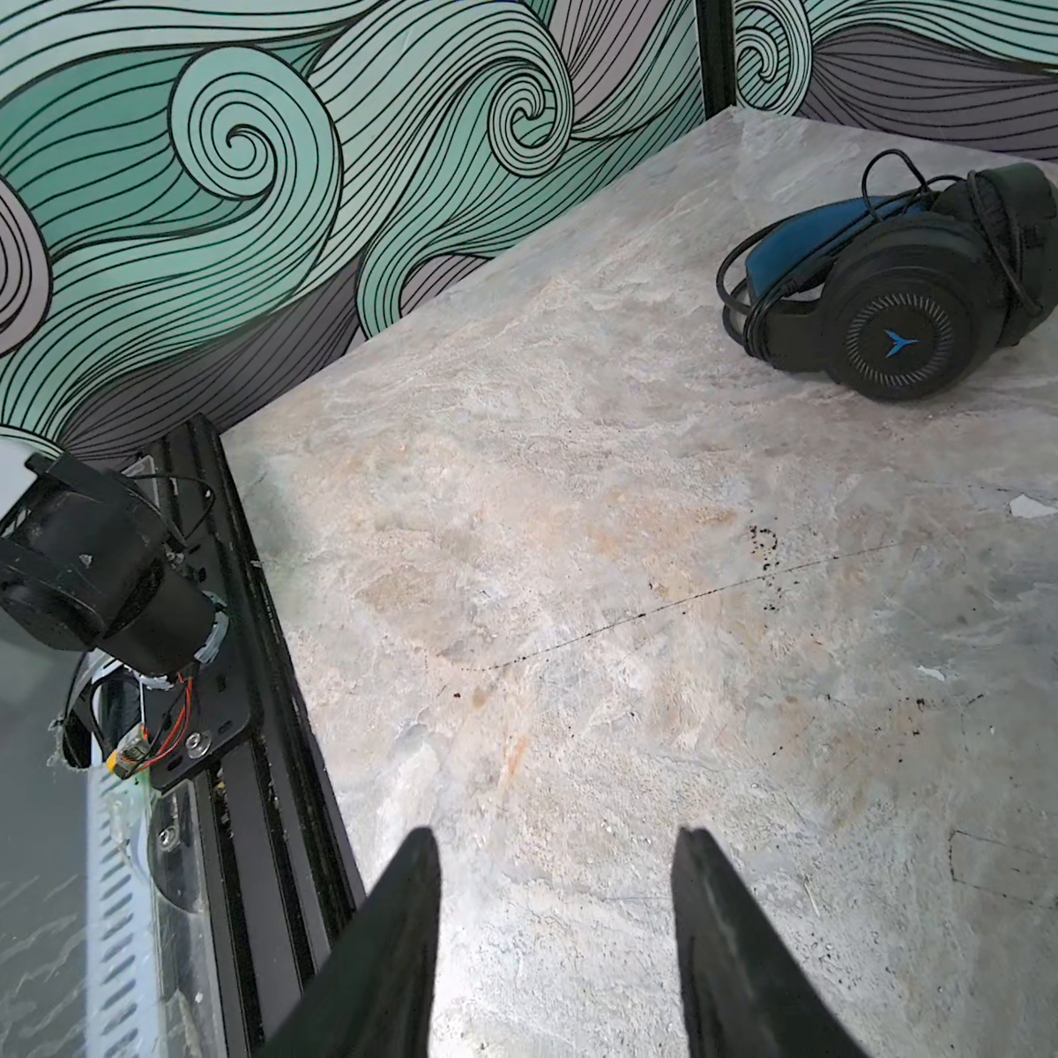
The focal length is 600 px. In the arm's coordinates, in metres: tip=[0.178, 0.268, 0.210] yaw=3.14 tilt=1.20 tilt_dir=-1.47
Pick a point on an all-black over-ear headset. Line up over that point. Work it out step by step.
All-black over-ear headset: at (881, 292)
Where the gripper would land: (680, 995)
Error right in the picture: about 0.167 m
Error up in the picture: about 0.291 m
Picture right, in the arm's axes = (cos(yaw), sin(yaw)) = (cos(3.14), sin(3.14)) = (-1.000, 0.002)
Picture up, in the arm's axes = (-sin(yaw), cos(yaw)) = (-0.002, -1.000)
Move = error right * picture right + error up * picture up = 0.167 * (-1.000, 0.002) + 0.291 * (-0.002, -1.000) = (-0.168, -0.291) m
Goal = tip + move = (0.178, 0.268) + (-0.168, -0.291) = (0.010, -0.023) m
Distance to move = sqrt((-0.168)^2 + (-0.291)^2) = 0.336 m
Lined up before the move (within 0.02 m)? 0.336 >= 0.02, so no
